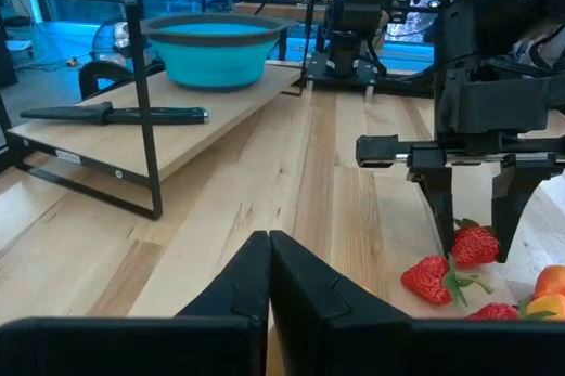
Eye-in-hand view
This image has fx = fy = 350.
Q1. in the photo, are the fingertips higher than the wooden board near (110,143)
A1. No.

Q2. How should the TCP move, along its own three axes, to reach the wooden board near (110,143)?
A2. Left 14.2 cm, down 2.6 cm and forward 24.7 cm.

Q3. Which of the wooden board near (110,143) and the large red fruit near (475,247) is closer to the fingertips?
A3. The large red fruit.

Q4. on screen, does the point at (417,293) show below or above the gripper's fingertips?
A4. Below.

